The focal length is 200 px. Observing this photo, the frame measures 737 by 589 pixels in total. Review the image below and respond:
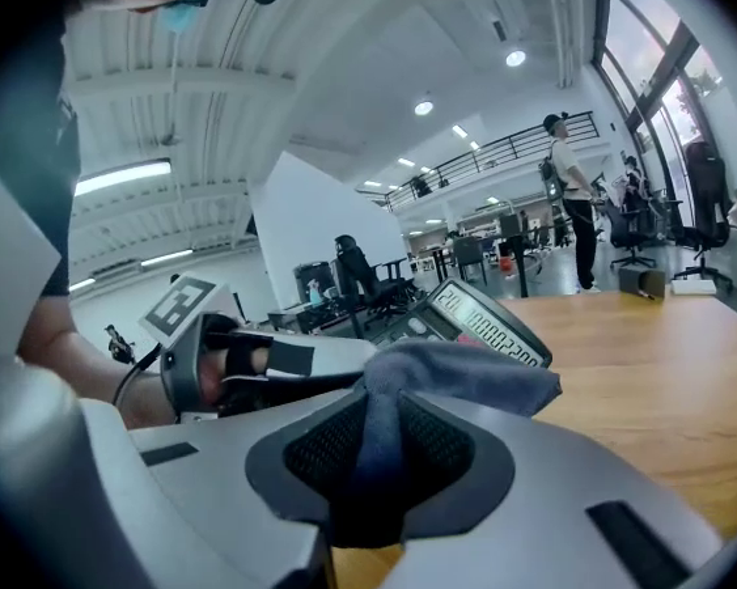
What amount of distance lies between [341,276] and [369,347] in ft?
11.666

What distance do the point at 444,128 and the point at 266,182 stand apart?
19.352 ft

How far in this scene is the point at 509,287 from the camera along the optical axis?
2.499 m

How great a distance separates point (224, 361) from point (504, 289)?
122.77 inches

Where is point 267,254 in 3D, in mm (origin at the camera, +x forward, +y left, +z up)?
(2592, 1404, 552)

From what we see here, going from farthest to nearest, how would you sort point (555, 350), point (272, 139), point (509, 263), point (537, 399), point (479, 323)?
point (509, 263) > point (272, 139) > point (555, 350) > point (479, 323) > point (537, 399)

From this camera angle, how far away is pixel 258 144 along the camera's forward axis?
1913 millimetres

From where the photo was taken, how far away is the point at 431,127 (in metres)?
5.118

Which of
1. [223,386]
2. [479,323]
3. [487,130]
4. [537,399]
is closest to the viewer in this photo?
[537,399]

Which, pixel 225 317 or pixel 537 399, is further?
pixel 225 317

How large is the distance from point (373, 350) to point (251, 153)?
10.272 ft

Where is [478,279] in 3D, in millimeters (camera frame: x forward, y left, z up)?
(3330, -2028, 283)

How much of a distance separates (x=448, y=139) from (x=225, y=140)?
6579mm

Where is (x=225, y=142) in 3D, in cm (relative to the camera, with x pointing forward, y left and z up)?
(168.8, 167.7, 174.3)

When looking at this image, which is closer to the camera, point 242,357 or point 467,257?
point 242,357

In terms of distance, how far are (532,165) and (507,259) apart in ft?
11.229

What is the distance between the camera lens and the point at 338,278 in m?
3.653

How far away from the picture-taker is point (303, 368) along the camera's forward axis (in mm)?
115

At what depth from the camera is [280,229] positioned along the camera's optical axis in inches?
111.78

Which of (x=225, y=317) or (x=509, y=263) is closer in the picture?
(x=225, y=317)

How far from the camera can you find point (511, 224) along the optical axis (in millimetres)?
1323

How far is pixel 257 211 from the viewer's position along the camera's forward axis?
254.0 centimetres

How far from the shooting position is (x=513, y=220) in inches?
51.66
